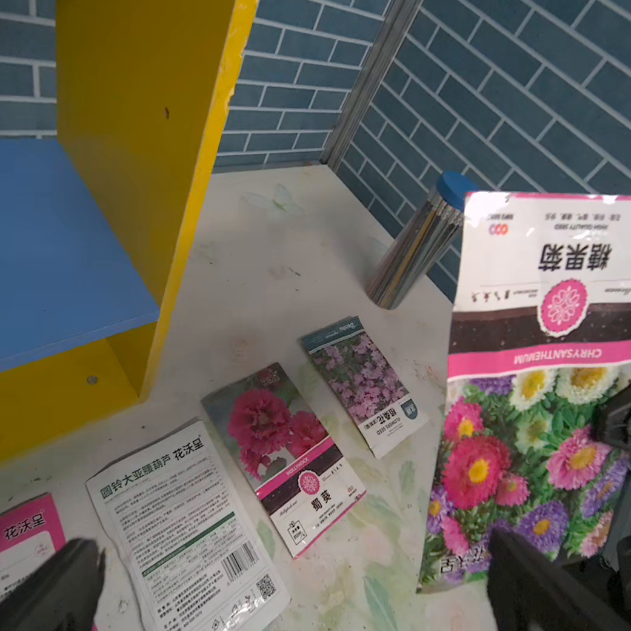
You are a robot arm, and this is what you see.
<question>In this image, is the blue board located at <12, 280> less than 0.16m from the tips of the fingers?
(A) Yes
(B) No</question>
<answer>B</answer>
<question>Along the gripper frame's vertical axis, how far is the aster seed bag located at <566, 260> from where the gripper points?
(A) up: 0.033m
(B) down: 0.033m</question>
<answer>A</answer>
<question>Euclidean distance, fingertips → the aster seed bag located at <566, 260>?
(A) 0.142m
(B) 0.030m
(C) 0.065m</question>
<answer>A</answer>
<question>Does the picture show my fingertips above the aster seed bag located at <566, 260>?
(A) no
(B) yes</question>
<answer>A</answer>
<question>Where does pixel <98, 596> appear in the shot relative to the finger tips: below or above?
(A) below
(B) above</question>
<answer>A</answer>
